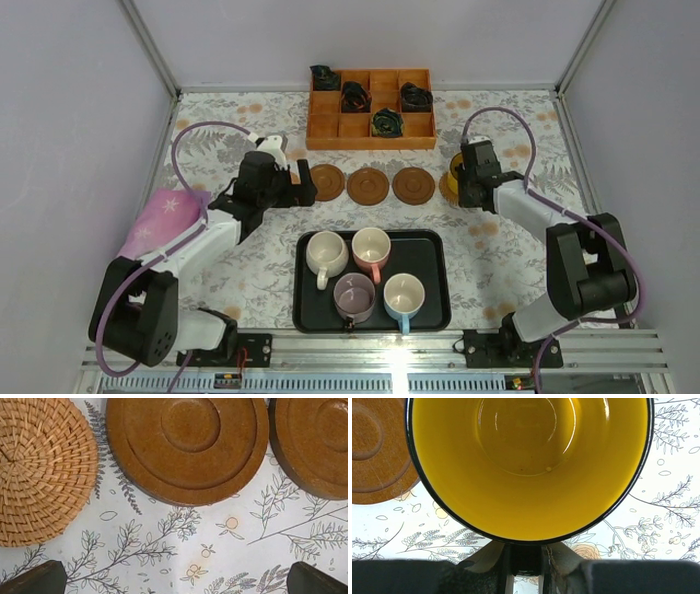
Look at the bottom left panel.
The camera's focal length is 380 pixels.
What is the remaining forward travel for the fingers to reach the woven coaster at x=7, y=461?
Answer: 8.5cm
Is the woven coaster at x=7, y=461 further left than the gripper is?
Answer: yes
